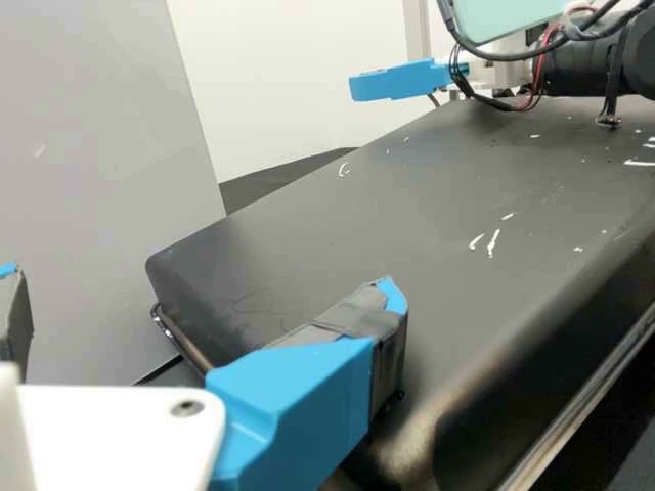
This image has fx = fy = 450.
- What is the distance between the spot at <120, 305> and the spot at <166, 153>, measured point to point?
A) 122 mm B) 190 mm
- A) 122 mm
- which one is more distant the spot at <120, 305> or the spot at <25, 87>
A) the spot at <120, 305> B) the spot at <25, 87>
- A) the spot at <120, 305>
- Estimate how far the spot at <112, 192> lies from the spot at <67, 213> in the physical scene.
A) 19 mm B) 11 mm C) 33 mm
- C) 33 mm
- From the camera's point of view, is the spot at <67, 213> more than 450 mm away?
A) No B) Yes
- A) No
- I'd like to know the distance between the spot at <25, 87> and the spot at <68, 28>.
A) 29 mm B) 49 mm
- B) 49 mm
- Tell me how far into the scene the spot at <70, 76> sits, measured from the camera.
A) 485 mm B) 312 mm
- B) 312 mm
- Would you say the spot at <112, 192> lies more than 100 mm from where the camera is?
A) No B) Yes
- B) Yes
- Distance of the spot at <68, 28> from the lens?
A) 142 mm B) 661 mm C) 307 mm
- C) 307 mm
